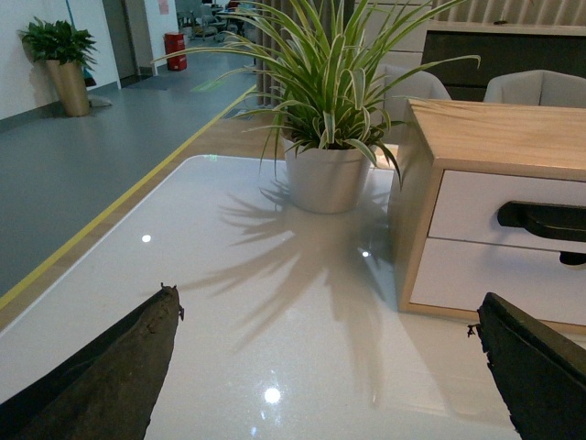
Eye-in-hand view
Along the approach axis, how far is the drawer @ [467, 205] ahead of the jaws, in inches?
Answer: The drawer @ [467, 205]: 10.0 in.
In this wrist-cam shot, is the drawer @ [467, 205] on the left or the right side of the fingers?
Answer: Pretty sure it's right.
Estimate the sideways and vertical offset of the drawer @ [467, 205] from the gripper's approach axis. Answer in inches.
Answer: Shift 6.7 in to the right and 3.9 in down.
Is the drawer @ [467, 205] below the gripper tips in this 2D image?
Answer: No.
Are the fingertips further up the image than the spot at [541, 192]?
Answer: No.
